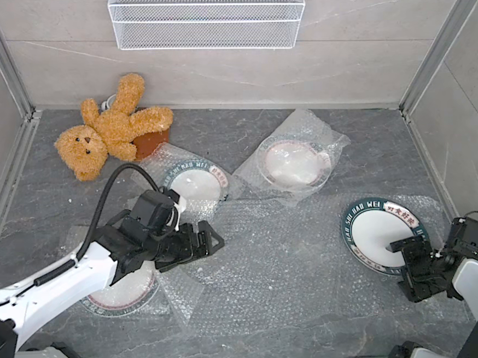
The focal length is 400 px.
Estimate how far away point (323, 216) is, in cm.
97.2
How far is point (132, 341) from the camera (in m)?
0.811
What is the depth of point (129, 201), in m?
1.022
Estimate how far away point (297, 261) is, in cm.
91.1
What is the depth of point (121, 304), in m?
0.828
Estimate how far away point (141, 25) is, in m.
1.001
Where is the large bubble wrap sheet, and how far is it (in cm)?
(287, 266), 90.6 cm
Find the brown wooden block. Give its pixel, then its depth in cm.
(145, 144), 110.1 cm
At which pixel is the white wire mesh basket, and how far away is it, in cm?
(157, 17), 95.7 cm
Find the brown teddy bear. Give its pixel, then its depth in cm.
(85, 150), 102.3 cm
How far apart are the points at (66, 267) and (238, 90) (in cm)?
82.3
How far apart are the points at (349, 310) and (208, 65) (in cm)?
71.8
